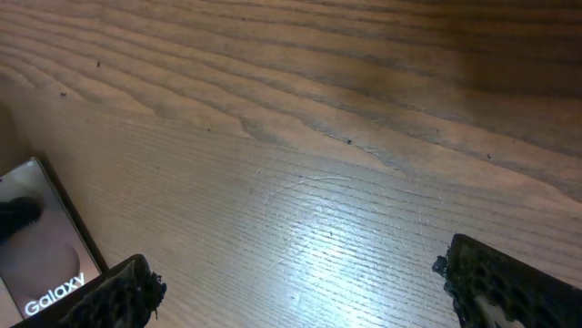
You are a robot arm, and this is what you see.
To be level with the phone, the gripper must still advance 14.7 cm.
The sideways correction needed to align the end effector with the phone is 23.6 cm left.
